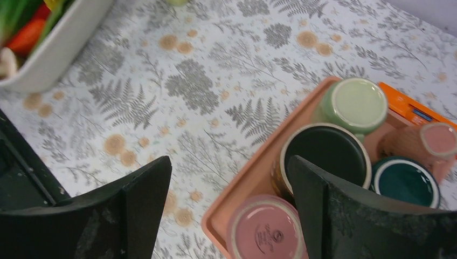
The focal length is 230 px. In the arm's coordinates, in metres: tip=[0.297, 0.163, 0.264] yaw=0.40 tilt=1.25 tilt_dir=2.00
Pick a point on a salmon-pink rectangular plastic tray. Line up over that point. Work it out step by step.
Salmon-pink rectangular plastic tray: pixel (251, 183)
Where the gripper would land: (242, 197)
Gap right in the image ≈ 0.015 m
Gap up in the image ≈ 0.022 m
Image right, in the arm's axes = (cos(yaw), sin(yaw)) = (cos(0.40), sin(0.40)) = (0.921, 0.389)
Image up, in the arm's axes = (-sin(yaw), cos(yaw)) = (-0.389, 0.921)
Move = gap right × image right + gap up × image up = 0.015 × (0.921, 0.389) + 0.022 × (-0.389, 0.921) = (0.005, 0.026) m
Target = tip + move = (0.297, 0.163) + (0.005, 0.026) = (0.302, 0.189) m
Distance to move = √(0.005² + 0.026²) = 0.026 m
Lined up to begin with (within 0.02 m)? 0.026 ≥ 0.02, so no
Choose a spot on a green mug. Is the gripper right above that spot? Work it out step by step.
Green mug: pixel (353, 106)
Where the gripper would land: (242, 197)
Gap right in the image ≈ 0.151 m
Gap up in the image ≈ 0.106 m
Image right, in the arm's axes = (cos(yaw), sin(yaw)) = (cos(0.40), sin(0.40)) = (0.921, 0.389)
Image up, in the arm's axes = (-sin(yaw), cos(yaw)) = (-0.389, 0.921)
Move = gap right × image right + gap up × image up = 0.151 × (0.921, 0.389) + 0.106 × (-0.389, 0.921) = (0.098, 0.156) m
Target = tip + move = (0.297, 0.163) + (0.098, 0.156) = (0.395, 0.319) m
Distance to move = √(0.098² + 0.156²) = 0.184 m
Lined up (within 0.02 m)? 0.184 ≥ 0.02, so no
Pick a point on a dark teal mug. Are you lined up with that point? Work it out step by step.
Dark teal mug: pixel (403, 182)
Where the gripper would land: (242, 197)
Gap right in the image ≈ 0.198 m
Gap up in the image ≈ 0.008 m
Image right, in the arm's axes = (cos(yaw), sin(yaw)) = (cos(0.40), sin(0.40)) = (0.921, 0.389)
Image up, in the arm's axes = (-sin(yaw), cos(yaw)) = (-0.389, 0.921)
Move = gap right × image right + gap up × image up = 0.198 × (0.921, 0.389) + 0.008 × (-0.389, 0.921) = (0.179, 0.084) m
Target = tip + move = (0.297, 0.163) + (0.179, 0.084) = (0.476, 0.247) m
Distance to move = √(0.179² + 0.084²) = 0.198 m
Lined up (within 0.02 m)? 0.198 ≥ 0.02, so no
